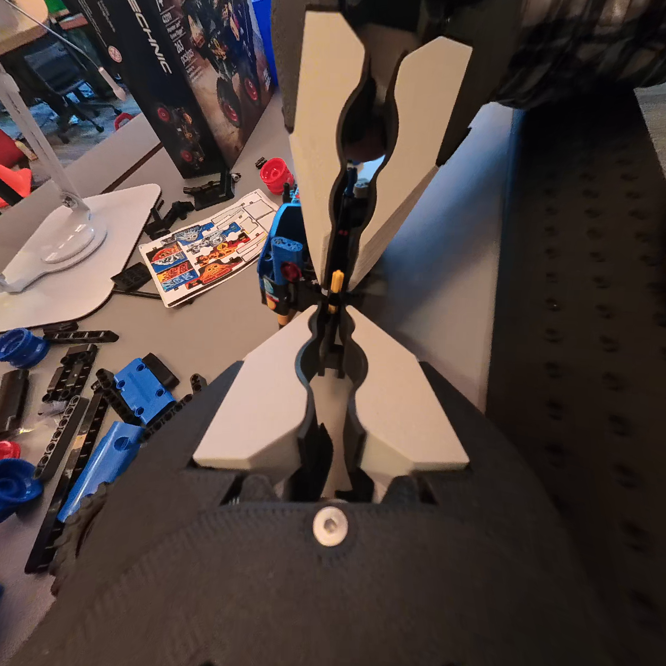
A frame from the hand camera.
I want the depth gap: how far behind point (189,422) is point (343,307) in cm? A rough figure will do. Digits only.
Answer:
5
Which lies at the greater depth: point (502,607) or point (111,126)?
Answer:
point (111,126)
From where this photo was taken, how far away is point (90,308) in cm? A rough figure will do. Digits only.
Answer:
26
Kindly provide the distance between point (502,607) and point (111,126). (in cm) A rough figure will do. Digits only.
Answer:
423
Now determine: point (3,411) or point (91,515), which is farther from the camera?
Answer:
point (3,411)
